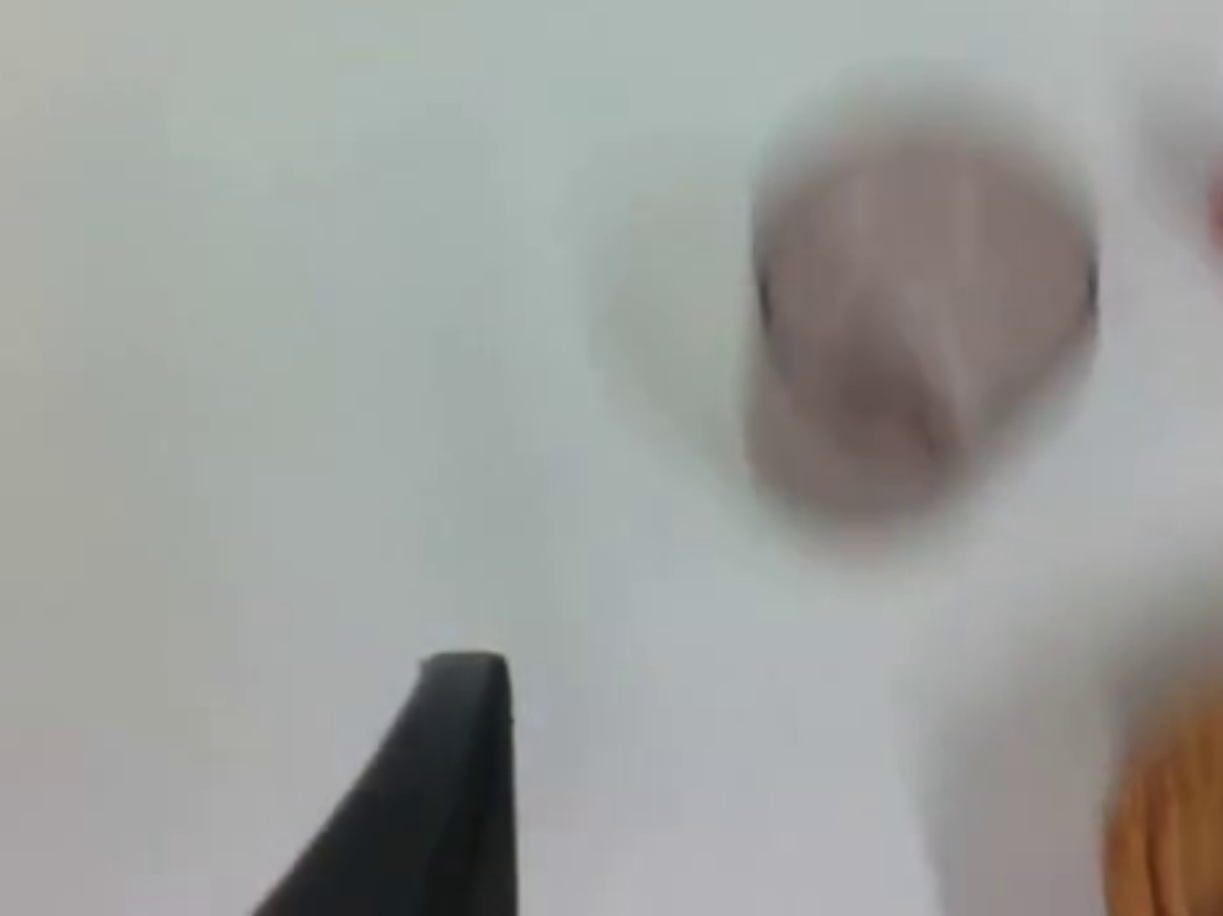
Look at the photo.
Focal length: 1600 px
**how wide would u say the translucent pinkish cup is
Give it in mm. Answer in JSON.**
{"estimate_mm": 68}

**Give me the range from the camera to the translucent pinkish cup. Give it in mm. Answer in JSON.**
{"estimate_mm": 359}

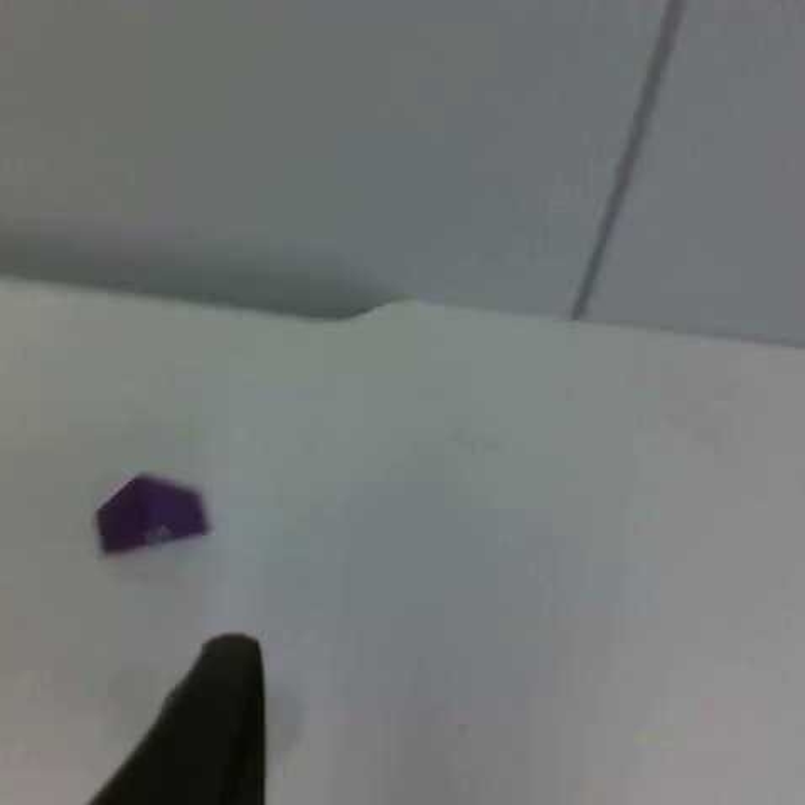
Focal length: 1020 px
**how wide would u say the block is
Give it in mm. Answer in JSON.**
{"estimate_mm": 40}

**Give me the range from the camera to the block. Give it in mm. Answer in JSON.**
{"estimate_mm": 549}

